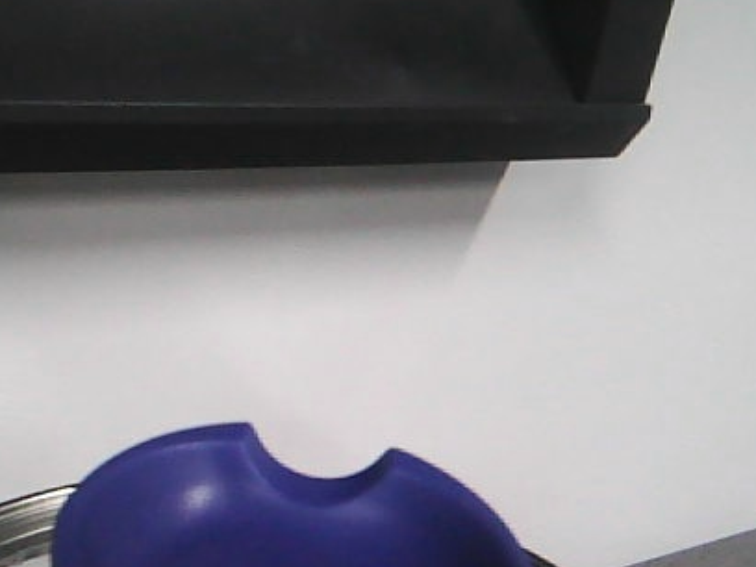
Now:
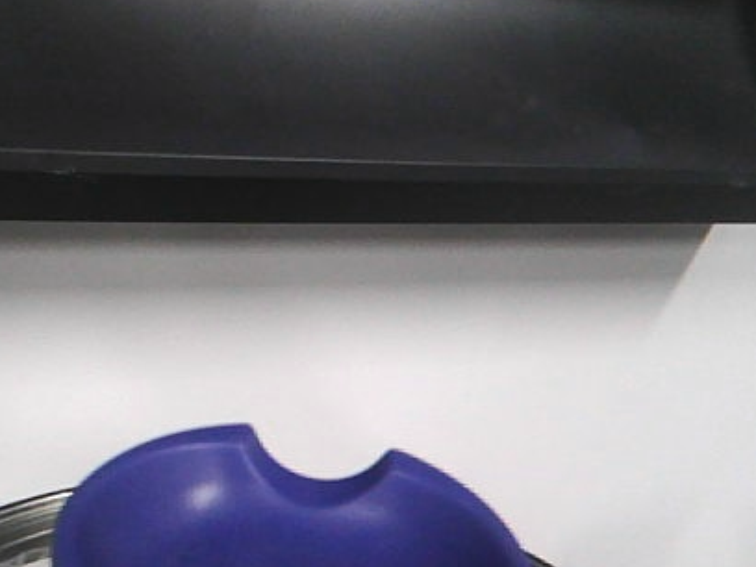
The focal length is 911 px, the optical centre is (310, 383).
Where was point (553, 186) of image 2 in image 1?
[326, 125]
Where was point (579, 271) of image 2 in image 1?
[380, 216]
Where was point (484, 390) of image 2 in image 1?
[296, 340]
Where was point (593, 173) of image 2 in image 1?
[366, 111]
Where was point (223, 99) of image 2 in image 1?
out of view
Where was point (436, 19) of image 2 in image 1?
out of view
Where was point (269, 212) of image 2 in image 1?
[20, 160]
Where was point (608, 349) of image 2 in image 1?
[417, 292]
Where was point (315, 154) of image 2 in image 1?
[65, 97]
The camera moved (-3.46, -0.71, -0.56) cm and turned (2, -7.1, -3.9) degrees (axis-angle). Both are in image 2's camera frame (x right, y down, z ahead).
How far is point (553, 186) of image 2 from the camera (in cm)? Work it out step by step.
Match in image 1: (326, 125)
Lens distortion: small
Without the rotation = (326, 125) rotated by (-2, 7.1, 3.9) degrees = (456, 162)
Parallax in x = 456 - 553 = -97 px
Pixels from centre = 456 - 310 = 146 px
Depth = (focal length * move right - pixels from centre * move ahead) / parallax = (911 * (-3.46) - 146 * (-0.56)) / (-97) = (-3152.06 - (-81.76)) / (-97) = -3070.3 / (-97) = 31.7 cm
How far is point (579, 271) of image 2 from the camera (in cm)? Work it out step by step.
Match in image 1: (380, 216)
Lens distortion: small
Without the rotation = (380, 216) rotated by (-2, 7.1, 3.9) degrees = (505, 255)
Parallax in x = 505 - 579 = -74 px
Pixels from centre = 505 - 310 = 195 px
Depth = (focal length * move right - pixels from centre * move ahead) / parallax = (911 * (-3.46) - 195 * (-0.56)) / (-74) = (-3152.06 - (-109.2)) / (-74) = -3042.86 / (-74) = 41.1 cm
